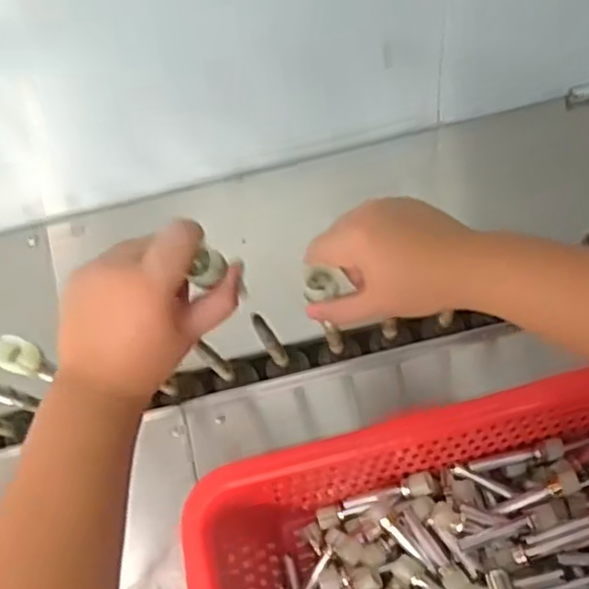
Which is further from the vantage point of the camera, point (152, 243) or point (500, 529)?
point (500, 529)

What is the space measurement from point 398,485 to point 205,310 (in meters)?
0.340

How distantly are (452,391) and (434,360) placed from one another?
6.8 cm

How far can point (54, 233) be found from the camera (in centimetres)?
74.0

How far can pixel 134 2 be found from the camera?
34.17 inches

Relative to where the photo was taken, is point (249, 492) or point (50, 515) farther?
point (249, 492)

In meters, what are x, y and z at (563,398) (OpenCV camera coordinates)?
(0.253, 0.097, 0.633)

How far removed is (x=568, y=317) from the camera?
404 mm

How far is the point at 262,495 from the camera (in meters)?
0.639

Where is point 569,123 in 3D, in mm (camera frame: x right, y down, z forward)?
(273, -167, 709)

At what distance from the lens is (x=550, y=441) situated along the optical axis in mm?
666

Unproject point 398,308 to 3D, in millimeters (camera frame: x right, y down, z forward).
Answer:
(69, 10, 468)

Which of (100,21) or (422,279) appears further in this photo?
(100,21)

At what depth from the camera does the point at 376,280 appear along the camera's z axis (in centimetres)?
47.0

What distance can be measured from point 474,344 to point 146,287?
386 mm

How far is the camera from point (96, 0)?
861 millimetres

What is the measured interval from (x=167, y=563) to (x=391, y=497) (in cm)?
22.6

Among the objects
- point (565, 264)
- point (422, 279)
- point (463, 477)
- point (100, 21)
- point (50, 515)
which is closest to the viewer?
point (50, 515)

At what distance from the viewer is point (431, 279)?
456mm

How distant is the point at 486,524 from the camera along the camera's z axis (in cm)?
63.9

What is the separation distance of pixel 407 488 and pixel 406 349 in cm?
13.8

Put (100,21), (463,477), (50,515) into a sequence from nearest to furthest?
(50,515) < (463,477) < (100,21)

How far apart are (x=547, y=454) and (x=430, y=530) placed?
139 mm
